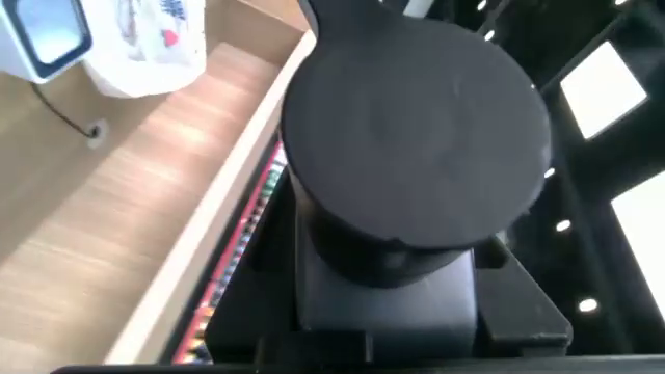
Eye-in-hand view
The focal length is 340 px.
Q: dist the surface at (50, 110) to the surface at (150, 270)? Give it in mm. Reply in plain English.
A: 289 mm or so.
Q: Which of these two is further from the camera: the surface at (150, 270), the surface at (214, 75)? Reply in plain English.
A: It's the surface at (214, 75).
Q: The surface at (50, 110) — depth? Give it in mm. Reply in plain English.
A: It's roughly 494 mm from the lens.
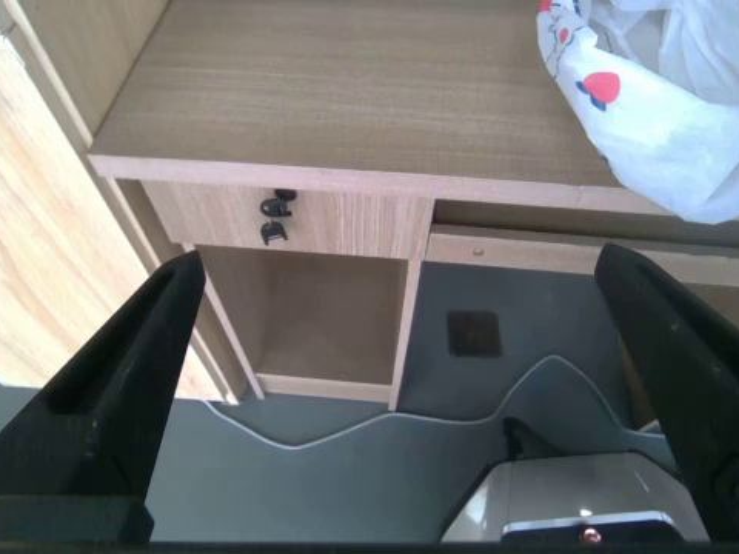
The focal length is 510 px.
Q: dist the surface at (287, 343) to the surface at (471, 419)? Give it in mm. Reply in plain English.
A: 408 mm or so.
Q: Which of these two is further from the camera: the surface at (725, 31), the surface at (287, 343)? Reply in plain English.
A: It's the surface at (287, 343).
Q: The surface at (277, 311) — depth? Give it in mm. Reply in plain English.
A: It's roughly 1024 mm from the lens.
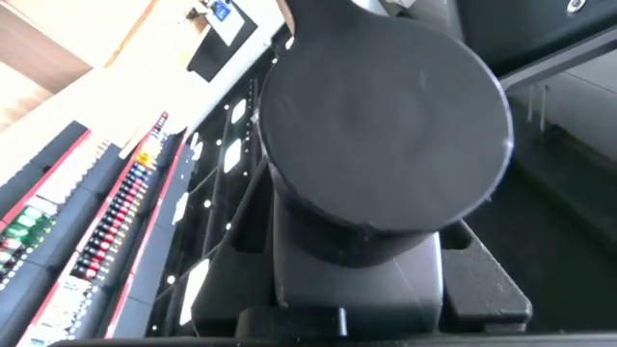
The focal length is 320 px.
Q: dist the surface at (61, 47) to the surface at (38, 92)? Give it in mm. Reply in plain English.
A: 143 mm or so.
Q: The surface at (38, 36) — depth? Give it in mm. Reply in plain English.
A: It's roughly 815 mm from the lens.
